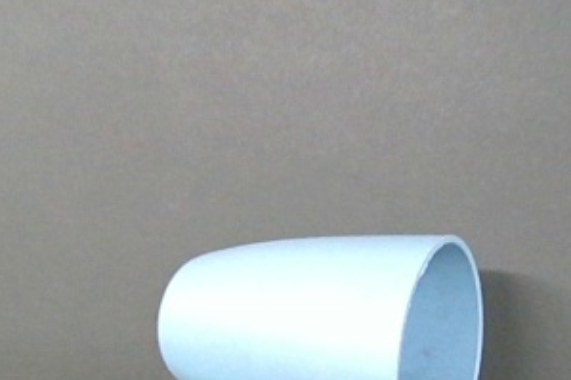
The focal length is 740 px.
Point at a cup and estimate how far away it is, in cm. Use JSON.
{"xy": [319, 346], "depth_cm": 22.9}
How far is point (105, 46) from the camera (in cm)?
35.7
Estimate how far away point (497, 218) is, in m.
0.278
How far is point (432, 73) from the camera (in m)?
0.289
